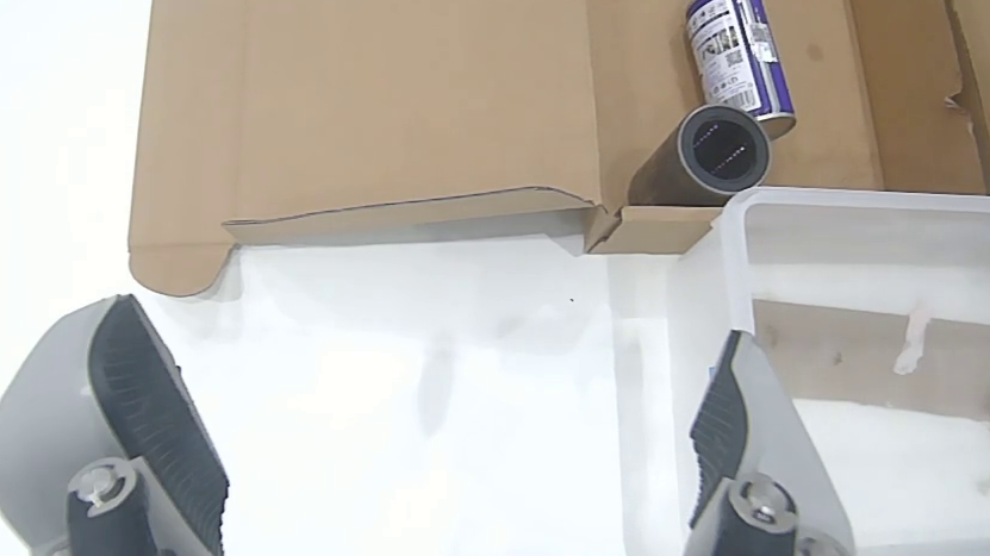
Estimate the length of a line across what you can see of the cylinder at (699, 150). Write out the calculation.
Physical size ≈ 5.1 cm
Opposite edges: (699, 108), (699, 207)
Size in pixels = 207 − 108 = 99 px
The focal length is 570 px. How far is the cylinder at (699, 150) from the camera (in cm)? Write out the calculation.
Distance = focal length × physical size / size in pixels = 570 × 5.1 / 99 = 29.4 cm
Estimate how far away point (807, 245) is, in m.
0.322
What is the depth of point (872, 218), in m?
0.279
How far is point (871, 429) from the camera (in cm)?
33.3
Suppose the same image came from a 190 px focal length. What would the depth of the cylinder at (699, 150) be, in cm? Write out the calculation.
Distance = focal length × physical size / size in pixels = 190 × 5.1 / 99 = 9.8 cm
